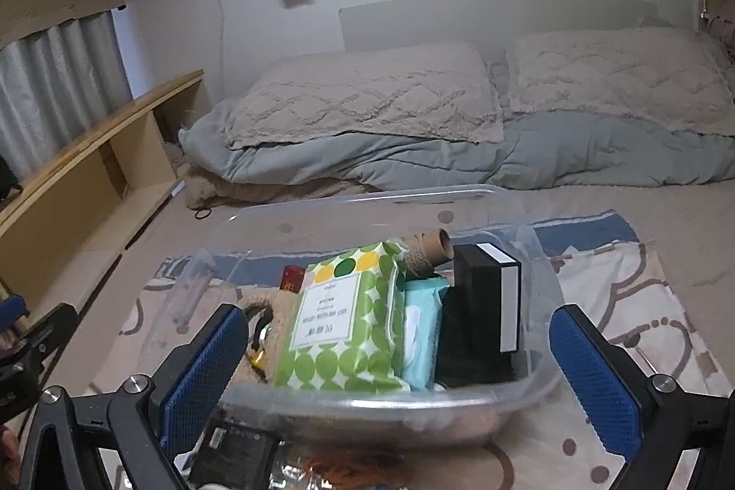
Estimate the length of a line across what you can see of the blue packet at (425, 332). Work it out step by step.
Physical size ≈ 3.4 cm
Edge pixels: (404, 329), (439, 335)
Size in pixels = √((439 - 404)² + (335 - 329)²) = 36 px
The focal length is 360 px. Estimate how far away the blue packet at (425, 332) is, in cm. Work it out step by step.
Distance from the camera = focal length × physical size / size in pixels = 360 × 3.4 / 36 = 34.0 cm
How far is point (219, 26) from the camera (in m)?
1.04
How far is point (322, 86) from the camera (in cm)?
85.3
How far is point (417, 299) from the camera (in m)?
0.36
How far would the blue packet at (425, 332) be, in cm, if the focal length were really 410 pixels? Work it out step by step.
Distance from the camera = focal length × physical size / size in pixels = 410 × 3.4 / 36 = 38.7 cm
